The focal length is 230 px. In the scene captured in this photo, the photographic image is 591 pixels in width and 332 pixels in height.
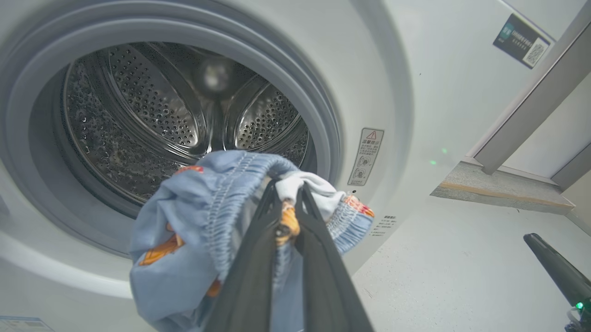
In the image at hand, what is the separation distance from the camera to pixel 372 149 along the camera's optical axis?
24.9cm

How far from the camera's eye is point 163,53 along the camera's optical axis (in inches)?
17.90

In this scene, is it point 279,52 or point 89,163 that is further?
point 89,163

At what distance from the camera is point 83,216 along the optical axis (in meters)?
0.256

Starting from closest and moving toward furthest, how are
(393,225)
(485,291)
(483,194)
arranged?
(393,225) < (485,291) < (483,194)

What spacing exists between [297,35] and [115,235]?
1.062 ft

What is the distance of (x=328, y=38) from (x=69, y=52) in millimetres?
170

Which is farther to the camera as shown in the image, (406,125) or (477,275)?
(477,275)

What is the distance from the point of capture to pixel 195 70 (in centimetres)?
48.4

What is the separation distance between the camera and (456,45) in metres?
0.170

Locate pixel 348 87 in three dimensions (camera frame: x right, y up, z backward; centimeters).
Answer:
(4.7, 6.1, -19.3)

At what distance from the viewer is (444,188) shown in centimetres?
125.0

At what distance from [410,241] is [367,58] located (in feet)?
3.243

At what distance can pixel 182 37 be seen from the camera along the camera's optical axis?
14.6cm

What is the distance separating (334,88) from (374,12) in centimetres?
6.1

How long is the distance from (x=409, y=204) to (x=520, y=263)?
1.264 m

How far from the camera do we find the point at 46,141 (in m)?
0.211

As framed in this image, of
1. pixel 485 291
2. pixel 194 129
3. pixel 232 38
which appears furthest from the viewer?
pixel 485 291

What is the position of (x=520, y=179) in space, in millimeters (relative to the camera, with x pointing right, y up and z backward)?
(1696, -157, -1627)

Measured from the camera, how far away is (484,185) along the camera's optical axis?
4.458 feet

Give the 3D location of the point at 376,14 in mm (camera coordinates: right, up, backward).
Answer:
(55, 96, -149)

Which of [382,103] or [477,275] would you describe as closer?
[382,103]

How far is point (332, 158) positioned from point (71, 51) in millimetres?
223
